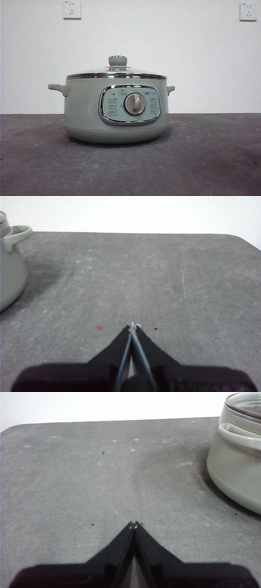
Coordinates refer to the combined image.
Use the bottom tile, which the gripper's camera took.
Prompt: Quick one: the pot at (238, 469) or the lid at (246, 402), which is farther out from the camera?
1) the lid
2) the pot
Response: 1) the lid

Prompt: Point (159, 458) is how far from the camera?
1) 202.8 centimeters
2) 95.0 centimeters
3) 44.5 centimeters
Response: 3) 44.5 centimeters

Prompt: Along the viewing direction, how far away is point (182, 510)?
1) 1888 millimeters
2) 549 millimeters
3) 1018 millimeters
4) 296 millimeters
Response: 4) 296 millimeters

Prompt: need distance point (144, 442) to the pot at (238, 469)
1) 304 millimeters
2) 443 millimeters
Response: 1) 304 millimeters

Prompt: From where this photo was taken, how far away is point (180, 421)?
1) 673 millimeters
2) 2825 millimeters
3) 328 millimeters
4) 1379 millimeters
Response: 1) 673 millimeters

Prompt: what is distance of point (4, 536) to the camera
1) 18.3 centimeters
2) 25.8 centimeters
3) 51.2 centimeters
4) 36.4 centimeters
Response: 2) 25.8 centimeters

